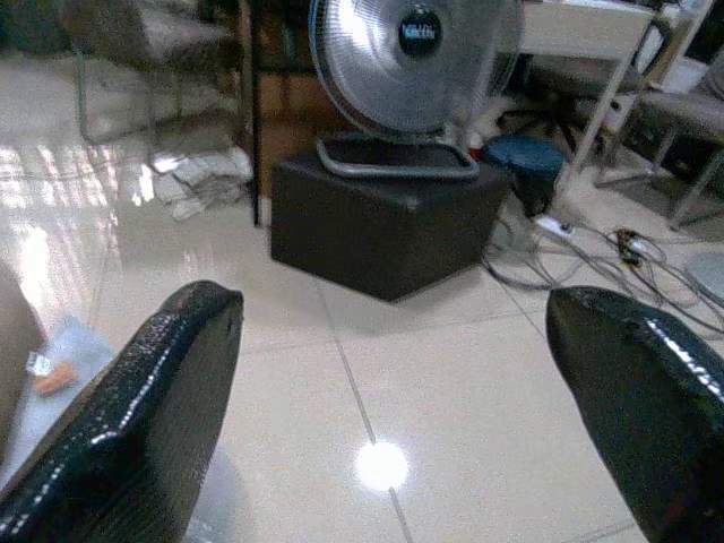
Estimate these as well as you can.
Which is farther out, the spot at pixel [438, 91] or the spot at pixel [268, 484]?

The spot at pixel [438, 91].

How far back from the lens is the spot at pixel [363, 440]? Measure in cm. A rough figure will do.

About 87cm.

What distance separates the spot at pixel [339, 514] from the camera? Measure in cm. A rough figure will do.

About 77cm.

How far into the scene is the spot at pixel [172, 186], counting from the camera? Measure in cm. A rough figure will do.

About 142cm.

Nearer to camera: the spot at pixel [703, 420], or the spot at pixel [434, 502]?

The spot at pixel [703, 420].

